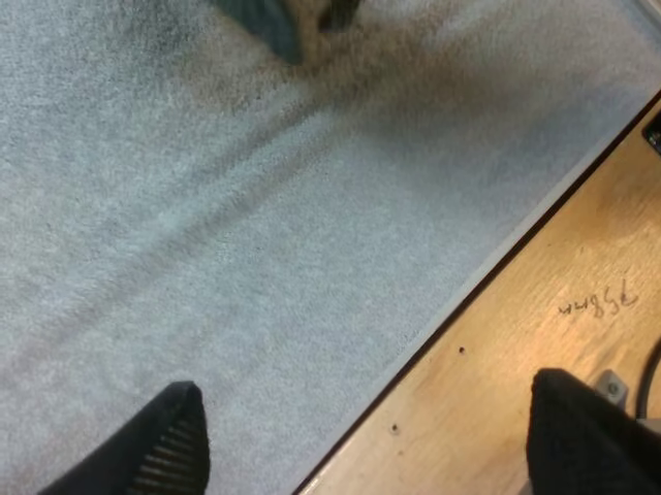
point (247, 419) depth value: 342 mm
point (511, 166) range from camera: 453 mm
point (211, 307) distance from lens: 354 mm
